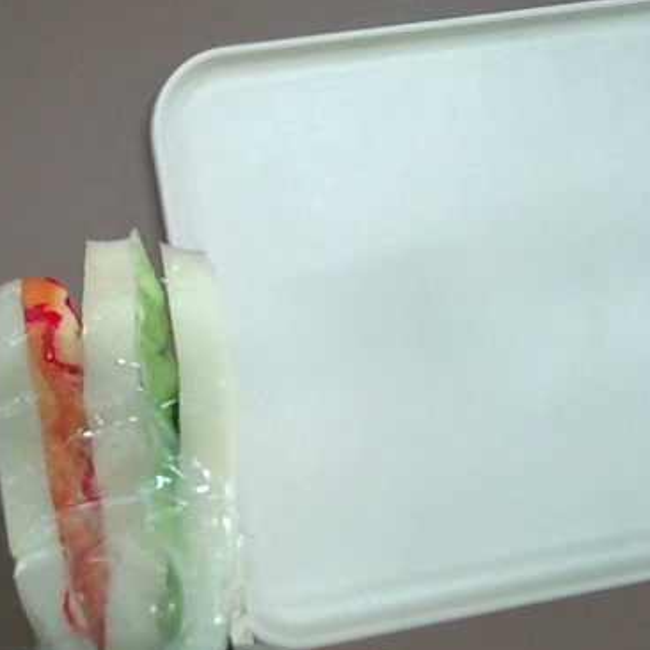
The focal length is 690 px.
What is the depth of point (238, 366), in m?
0.306
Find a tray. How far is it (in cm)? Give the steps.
Position in the image: (524, 317)
Edge pixels: (474, 17), (548, 599)
Span in pixels = √((548 − 474)² + (599 − 17)²) = 587 px
True span ≈ 27.3 cm
Depth = focal length × true span ÷ span in pixels = 690 × 27.3 ÷ 587 = 32.1 cm
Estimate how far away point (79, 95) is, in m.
0.291
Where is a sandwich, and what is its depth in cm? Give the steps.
Position in the image: (118, 496)
Edge pixels: (2, 507), (234, 489)
Span in pixels = √((234 − 2)² + (507 − 489)²) = 233 px
True span ≈ 4.2 cm
Depth = focal length × true span ÷ span in pixels = 690 × 4.2 ÷ 233 = 12.4 cm
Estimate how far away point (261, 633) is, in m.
0.319
